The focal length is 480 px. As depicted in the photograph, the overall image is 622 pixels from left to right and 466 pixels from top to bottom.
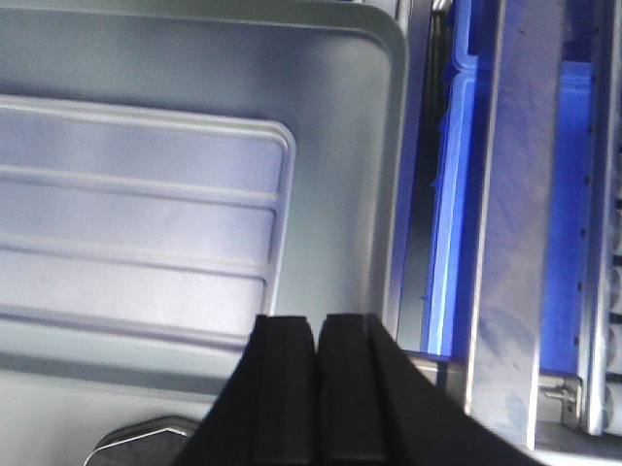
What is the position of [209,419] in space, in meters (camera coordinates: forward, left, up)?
(0.073, 0.015, -0.031)

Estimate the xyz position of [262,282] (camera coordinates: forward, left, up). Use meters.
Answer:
(0.270, 0.027, -0.037)

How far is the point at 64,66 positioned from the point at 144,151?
0.253 feet

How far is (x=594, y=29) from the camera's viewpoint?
0.284m

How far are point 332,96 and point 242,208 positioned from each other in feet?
0.285

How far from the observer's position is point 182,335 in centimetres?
26.6

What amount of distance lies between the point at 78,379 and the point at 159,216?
9.9cm

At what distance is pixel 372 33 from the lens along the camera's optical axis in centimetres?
29.5

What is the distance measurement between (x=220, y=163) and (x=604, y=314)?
22.9 centimetres

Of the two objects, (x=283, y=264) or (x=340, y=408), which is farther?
(x=283, y=264)

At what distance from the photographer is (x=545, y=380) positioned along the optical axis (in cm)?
25.6

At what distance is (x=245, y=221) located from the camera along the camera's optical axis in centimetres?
27.6

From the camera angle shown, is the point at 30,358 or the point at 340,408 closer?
the point at 340,408

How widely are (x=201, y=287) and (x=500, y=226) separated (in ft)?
0.531

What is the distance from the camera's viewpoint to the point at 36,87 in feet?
0.974

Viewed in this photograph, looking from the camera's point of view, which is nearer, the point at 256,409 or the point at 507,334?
the point at 256,409

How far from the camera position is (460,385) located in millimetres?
231

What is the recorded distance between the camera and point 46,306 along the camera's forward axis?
272mm

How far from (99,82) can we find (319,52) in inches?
5.34

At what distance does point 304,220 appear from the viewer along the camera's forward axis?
0.907 feet

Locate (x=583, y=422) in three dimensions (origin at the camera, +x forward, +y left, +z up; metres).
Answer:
(0.249, -0.141, -0.106)
